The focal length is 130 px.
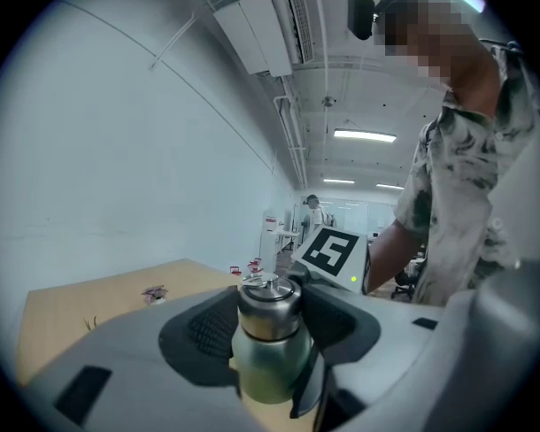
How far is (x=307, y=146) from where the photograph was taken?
14.955 ft

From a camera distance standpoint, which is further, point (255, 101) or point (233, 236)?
point (255, 101)

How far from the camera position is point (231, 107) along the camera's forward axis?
135.2 cm

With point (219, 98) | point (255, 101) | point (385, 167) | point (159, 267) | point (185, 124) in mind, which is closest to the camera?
point (159, 267)

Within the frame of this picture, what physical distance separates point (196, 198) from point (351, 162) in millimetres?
5993

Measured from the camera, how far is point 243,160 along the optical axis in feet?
5.844

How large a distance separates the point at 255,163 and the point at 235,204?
893 mm

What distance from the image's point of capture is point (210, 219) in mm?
1271

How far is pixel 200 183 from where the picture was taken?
43.70 inches

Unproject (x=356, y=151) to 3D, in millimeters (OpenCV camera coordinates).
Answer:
(3123, -2349, 4090)

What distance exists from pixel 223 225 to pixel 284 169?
3302 millimetres

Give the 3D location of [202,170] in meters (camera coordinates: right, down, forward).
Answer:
(-0.617, -0.419, 1.113)

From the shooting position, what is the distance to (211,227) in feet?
4.210

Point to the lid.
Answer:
(267, 301)

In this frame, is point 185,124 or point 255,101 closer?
point 185,124

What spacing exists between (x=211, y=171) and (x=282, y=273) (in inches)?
98.82

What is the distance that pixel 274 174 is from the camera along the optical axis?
3226 mm

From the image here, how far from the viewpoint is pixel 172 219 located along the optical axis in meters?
0.859
